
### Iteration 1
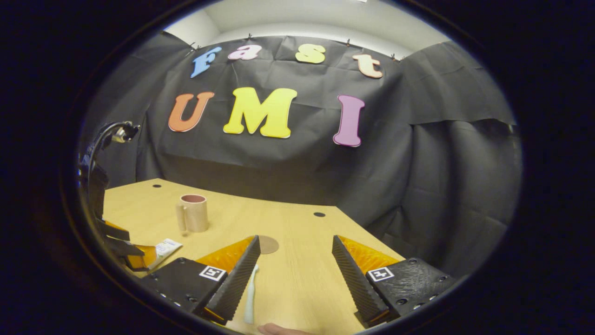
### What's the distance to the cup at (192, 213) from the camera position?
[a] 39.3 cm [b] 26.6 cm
[b] 26.6 cm

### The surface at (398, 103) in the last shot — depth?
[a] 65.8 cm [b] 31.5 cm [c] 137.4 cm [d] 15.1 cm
[a] 65.8 cm


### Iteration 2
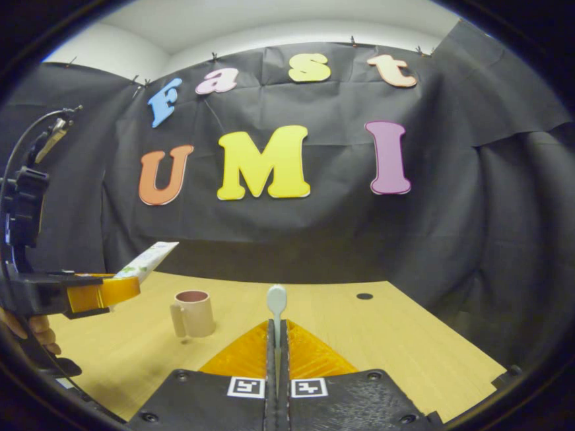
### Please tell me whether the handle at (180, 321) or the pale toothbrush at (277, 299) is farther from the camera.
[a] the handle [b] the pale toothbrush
[a] the handle

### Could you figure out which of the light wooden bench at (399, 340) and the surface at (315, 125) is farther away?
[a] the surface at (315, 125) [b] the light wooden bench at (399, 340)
[a] the surface at (315, 125)

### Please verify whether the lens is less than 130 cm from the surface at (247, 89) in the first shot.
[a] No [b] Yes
[b] Yes

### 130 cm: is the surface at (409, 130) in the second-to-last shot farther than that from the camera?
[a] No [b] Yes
[a] No

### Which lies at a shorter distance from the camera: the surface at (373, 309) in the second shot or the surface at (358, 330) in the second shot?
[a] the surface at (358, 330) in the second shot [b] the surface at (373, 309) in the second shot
[a] the surface at (358, 330) in the second shot

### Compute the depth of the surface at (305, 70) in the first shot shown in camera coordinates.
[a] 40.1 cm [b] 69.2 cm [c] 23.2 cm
[b] 69.2 cm

